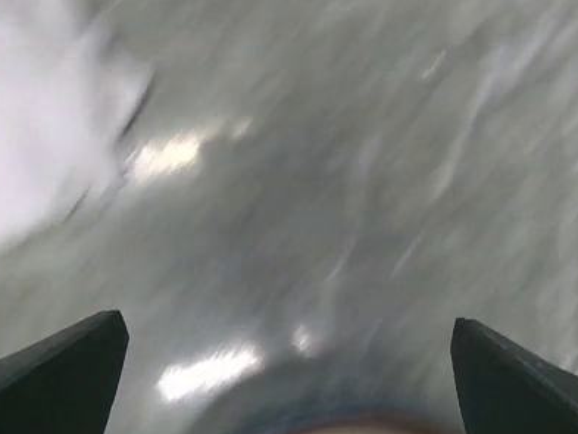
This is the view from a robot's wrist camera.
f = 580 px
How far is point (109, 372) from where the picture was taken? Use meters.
Roughly 0.139m.
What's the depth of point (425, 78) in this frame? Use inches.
Roughly 11.8in.
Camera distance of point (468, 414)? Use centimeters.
Roughly 13.0cm.
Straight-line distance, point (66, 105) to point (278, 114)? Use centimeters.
Roughly 9.9cm.
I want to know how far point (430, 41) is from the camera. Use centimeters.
Roughly 29.9cm.
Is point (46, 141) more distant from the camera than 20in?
No.
